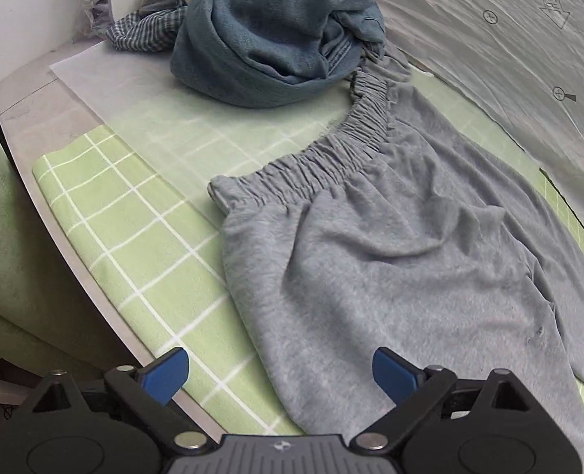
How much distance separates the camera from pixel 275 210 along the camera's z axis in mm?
202

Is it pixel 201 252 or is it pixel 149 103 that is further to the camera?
pixel 149 103

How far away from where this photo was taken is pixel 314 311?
0.594ft

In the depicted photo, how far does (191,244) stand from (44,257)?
0.790 feet

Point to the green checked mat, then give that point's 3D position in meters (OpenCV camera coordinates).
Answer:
(125, 210), at (-0.120, -0.022, 0.201)

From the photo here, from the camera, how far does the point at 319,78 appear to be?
288 millimetres

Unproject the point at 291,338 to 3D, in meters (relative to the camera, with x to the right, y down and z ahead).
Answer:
(0.000, 0.059, 0.174)

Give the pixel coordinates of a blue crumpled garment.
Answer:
[273,41]

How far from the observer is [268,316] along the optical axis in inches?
6.56

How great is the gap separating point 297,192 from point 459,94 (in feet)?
1.65

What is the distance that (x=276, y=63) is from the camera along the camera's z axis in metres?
0.25

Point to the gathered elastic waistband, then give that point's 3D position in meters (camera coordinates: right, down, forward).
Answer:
[323,160], at (0.026, -0.063, 0.246)

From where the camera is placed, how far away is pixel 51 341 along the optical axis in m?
0.33

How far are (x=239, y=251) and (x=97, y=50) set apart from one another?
1.359 feet

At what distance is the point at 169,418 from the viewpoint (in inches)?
2.44

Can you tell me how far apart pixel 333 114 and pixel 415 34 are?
38.0 centimetres

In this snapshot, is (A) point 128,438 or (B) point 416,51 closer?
(A) point 128,438

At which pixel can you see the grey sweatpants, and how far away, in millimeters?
(397,242), 225 millimeters

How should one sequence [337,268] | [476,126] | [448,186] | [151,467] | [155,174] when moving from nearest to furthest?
[151,467]
[337,268]
[155,174]
[448,186]
[476,126]

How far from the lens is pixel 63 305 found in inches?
12.84

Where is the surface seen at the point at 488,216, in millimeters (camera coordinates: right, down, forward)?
(201, -28, 269)
